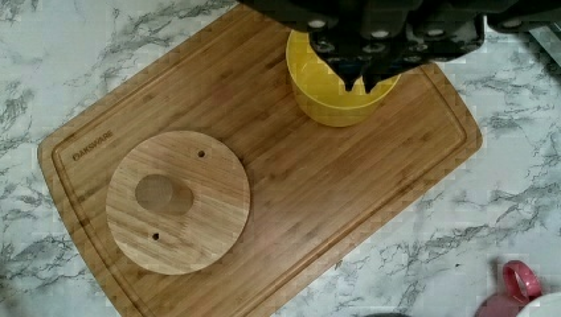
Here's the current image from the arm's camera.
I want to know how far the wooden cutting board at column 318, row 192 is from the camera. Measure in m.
0.430 m.

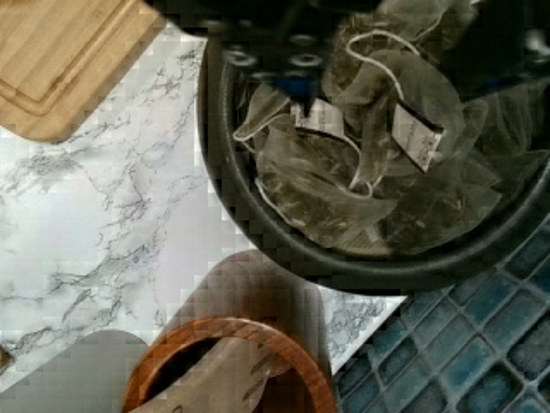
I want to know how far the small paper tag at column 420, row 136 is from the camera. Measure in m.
0.170 m.

